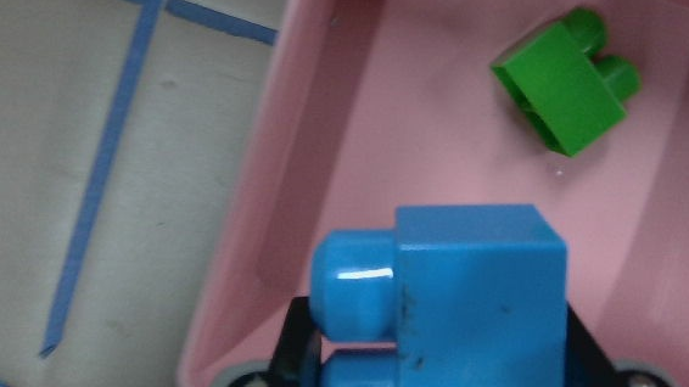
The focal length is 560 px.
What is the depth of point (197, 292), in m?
0.33
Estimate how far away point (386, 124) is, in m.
0.32
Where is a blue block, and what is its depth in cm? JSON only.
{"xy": [464, 285], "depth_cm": 12.4}
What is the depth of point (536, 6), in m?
0.32
